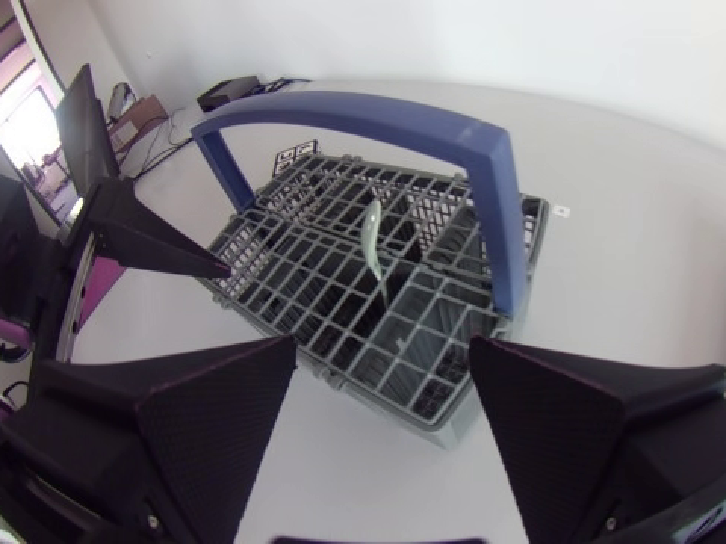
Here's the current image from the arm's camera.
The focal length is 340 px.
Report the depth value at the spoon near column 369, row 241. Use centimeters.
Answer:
16.3
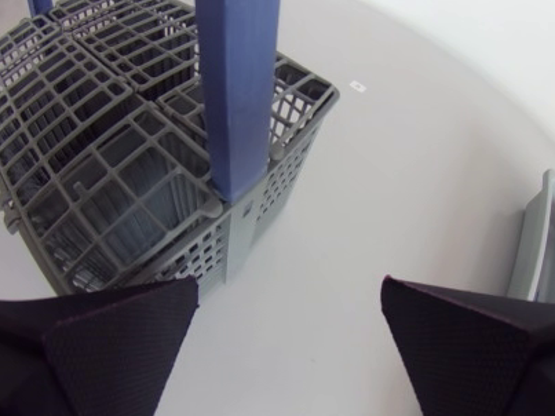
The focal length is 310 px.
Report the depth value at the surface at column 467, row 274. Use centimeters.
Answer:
24.6
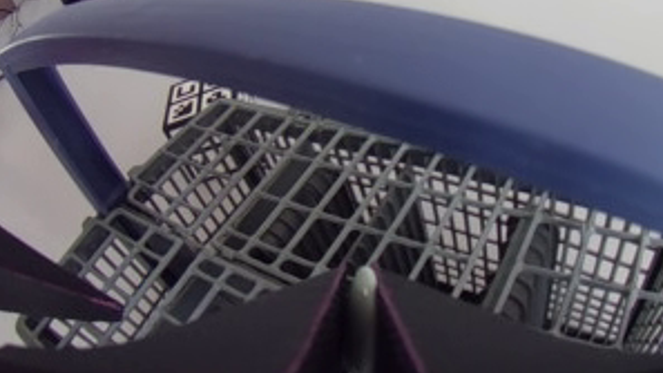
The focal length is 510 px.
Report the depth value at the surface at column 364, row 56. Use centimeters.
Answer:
6.1
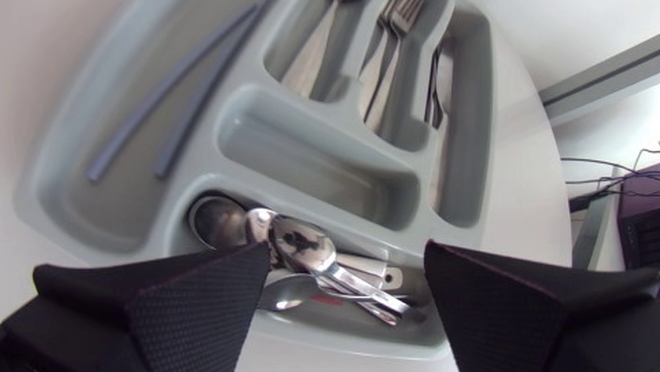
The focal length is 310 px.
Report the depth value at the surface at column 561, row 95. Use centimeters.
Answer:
41.8
